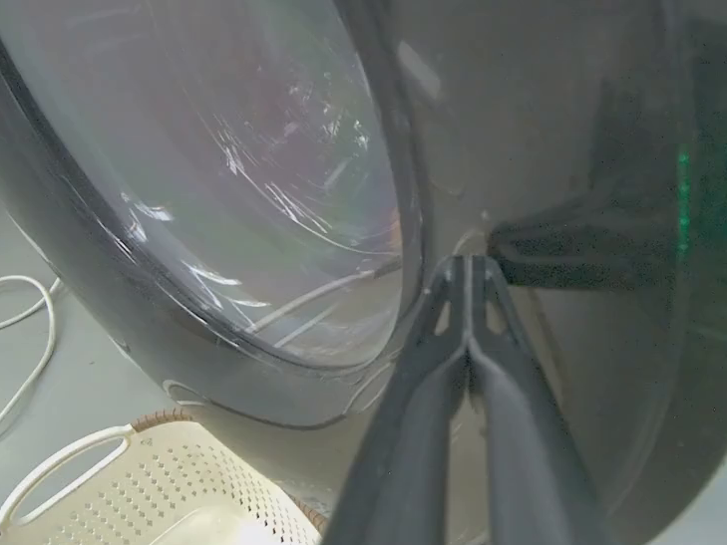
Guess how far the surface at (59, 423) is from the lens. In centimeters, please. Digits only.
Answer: 68.2
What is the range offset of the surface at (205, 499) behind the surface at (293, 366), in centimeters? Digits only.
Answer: 29.3
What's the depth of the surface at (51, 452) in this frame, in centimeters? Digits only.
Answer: 65.7
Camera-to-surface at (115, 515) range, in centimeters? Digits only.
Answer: 52.7
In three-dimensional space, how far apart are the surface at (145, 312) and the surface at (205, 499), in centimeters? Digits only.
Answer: 31.3
